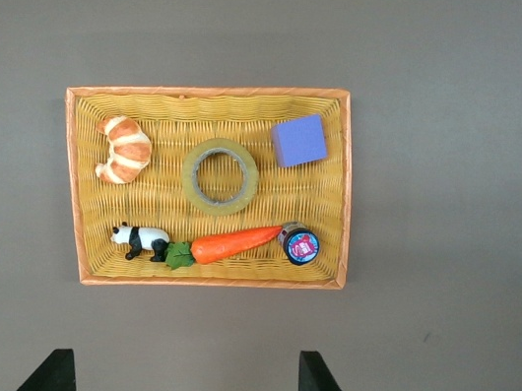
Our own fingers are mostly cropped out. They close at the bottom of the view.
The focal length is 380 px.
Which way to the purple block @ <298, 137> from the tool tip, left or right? right
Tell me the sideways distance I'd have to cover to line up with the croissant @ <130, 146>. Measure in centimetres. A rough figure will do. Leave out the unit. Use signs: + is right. -11
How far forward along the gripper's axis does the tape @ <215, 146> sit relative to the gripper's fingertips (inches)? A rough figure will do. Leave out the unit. 16
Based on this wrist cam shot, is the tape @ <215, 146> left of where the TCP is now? no
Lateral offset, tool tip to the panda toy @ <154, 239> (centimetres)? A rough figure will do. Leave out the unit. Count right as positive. -8
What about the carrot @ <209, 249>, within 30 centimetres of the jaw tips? no
